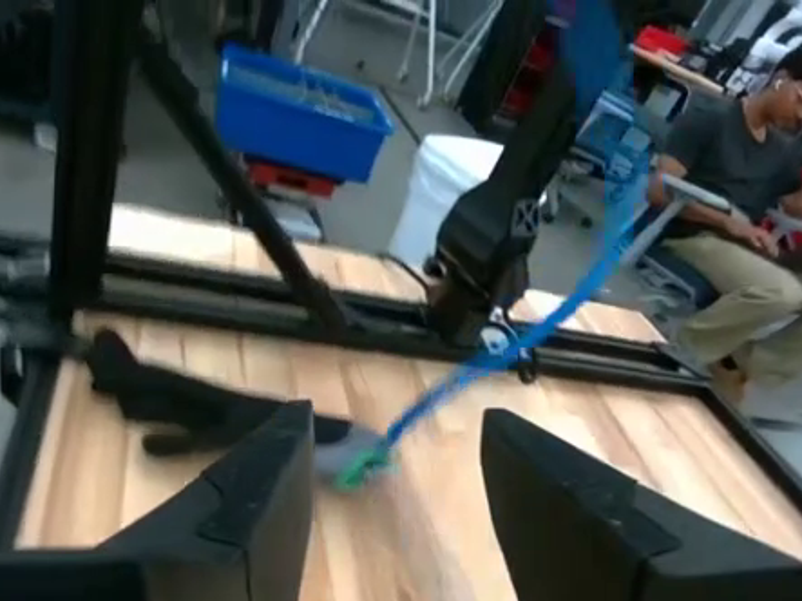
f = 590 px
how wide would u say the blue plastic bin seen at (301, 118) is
I'd say 0.53m.

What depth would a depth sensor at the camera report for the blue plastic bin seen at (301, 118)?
Roughly 1.80m from the viewpoint.

